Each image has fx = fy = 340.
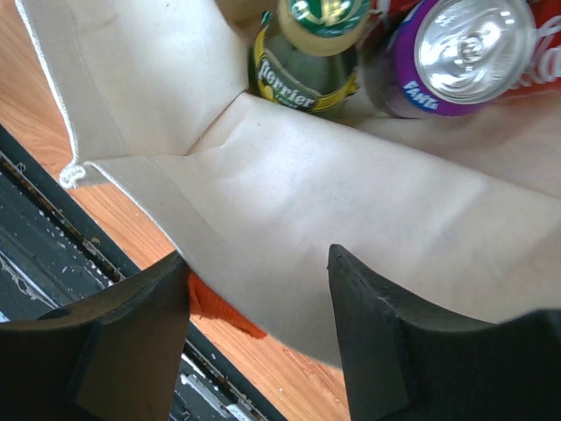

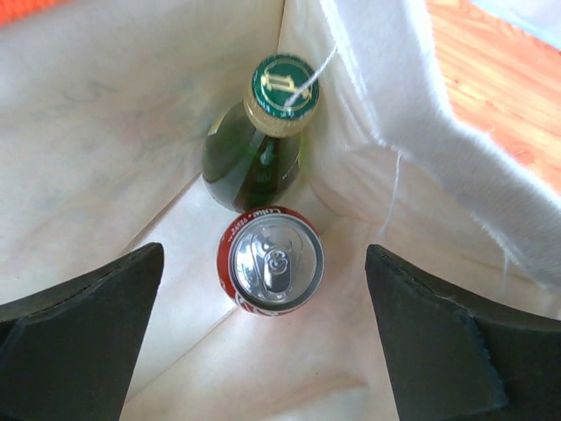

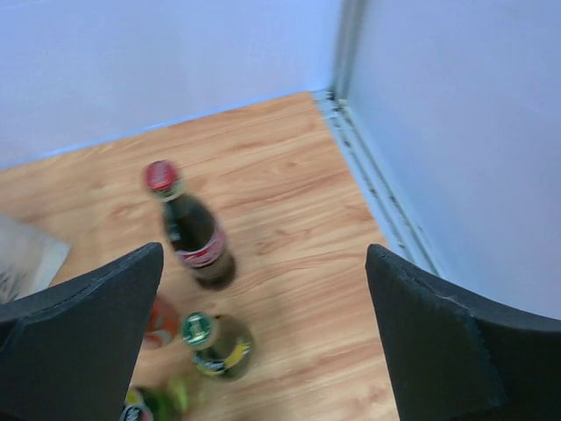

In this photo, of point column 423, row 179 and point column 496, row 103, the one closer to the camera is point column 496, row 103.
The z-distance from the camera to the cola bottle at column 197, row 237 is 12.8 in.
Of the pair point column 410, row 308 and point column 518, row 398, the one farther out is point column 410, row 308.
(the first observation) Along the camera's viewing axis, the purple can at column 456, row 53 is 6.5 in out.
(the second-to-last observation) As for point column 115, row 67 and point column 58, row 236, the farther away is point column 58, row 236.
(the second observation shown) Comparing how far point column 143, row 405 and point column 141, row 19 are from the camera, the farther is point column 143, row 405.
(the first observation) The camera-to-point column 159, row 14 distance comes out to 6.4 in.
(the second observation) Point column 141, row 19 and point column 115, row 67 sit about 1.1 in from each other.
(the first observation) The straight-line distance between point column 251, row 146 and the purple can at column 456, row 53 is 4.4 in.
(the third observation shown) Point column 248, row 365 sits 14.6 in from the camera.
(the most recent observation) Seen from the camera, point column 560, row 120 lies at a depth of 11.0 in.
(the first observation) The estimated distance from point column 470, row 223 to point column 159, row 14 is 7.1 in.
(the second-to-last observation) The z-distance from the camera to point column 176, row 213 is 11.4 in.
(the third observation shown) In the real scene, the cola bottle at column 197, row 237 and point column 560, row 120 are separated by 13.0 in, point to point.
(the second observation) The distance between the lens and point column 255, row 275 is 7.4 in.
